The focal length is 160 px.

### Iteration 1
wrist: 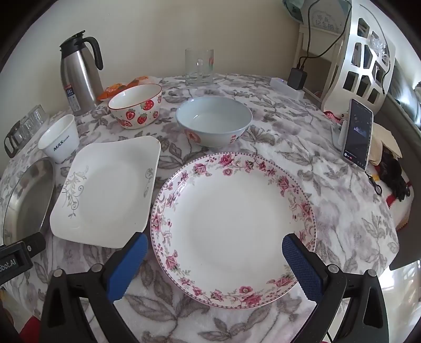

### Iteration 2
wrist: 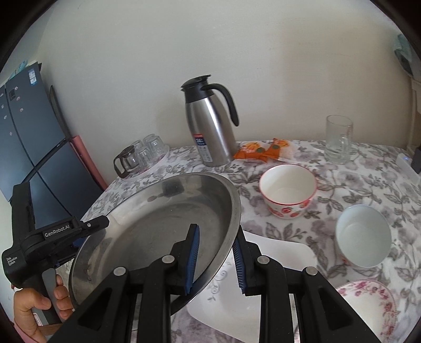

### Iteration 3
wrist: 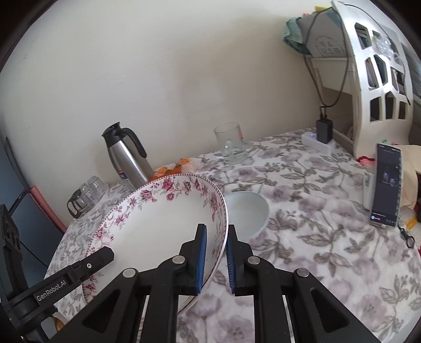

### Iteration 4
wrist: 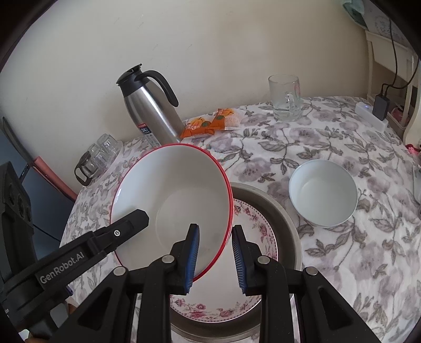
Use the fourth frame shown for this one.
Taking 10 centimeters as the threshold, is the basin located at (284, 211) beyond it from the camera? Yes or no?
Yes.
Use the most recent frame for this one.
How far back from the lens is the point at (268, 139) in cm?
35.8 centimeters.
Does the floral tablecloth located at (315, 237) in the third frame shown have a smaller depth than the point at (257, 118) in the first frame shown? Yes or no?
Yes.
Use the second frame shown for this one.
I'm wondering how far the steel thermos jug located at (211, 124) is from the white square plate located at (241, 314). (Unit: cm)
44.4 centimeters.
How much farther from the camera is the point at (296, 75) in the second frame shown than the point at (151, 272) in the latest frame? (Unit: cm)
30.7 centimeters.
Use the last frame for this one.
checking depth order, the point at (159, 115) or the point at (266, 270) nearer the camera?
The point at (266, 270).
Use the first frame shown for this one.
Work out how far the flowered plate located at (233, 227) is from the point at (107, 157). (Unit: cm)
22.4 centimeters.
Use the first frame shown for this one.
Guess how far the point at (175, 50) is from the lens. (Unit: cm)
41.3 centimeters.
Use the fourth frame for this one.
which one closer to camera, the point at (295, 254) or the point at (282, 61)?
The point at (295, 254).
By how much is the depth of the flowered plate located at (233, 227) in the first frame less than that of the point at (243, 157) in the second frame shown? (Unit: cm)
27.6 centimeters.
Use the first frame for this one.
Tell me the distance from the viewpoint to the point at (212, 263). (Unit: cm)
15.6 centimeters.
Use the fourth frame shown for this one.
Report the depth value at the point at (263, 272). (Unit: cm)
7.1 centimeters.
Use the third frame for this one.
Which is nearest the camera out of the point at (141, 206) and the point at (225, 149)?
The point at (141, 206).
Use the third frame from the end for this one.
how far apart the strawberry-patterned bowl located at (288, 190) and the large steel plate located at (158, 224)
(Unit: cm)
28.4 centimeters.
